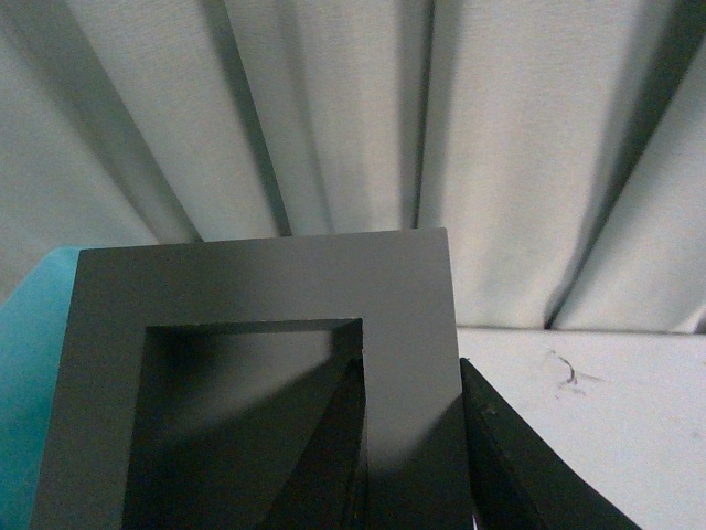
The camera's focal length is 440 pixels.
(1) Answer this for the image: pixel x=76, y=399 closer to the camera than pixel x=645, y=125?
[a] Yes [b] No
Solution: [a]
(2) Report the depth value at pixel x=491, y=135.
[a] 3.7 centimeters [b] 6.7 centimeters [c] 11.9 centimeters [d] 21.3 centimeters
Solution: [d]
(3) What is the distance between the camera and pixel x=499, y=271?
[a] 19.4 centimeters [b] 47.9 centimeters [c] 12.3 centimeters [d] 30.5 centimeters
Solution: [d]
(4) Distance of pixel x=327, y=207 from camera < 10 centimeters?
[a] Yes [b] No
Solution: [b]
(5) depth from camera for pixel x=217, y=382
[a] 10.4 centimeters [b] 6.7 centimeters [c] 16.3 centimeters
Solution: [a]
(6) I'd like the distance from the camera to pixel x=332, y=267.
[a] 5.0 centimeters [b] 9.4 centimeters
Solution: [b]
